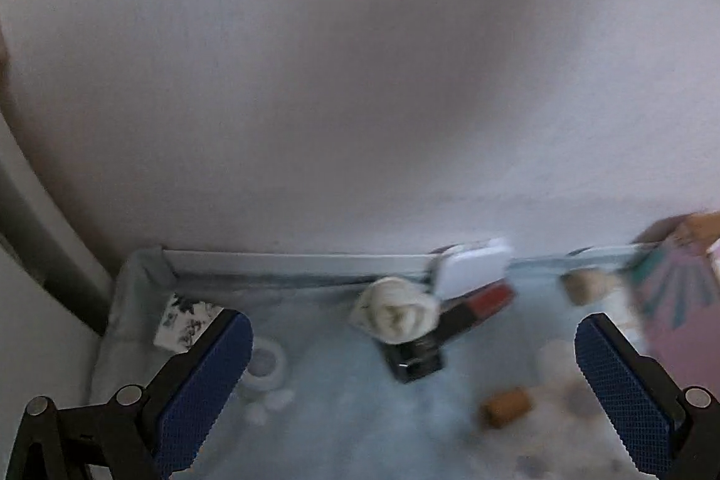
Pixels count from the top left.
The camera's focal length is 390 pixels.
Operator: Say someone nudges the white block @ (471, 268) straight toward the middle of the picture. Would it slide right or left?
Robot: left
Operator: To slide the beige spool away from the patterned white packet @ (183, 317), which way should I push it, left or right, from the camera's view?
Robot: right
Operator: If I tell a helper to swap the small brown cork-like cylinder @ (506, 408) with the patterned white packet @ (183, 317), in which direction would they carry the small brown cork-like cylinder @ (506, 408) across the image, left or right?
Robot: left
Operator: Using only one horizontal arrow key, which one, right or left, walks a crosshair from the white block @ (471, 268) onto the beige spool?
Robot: right
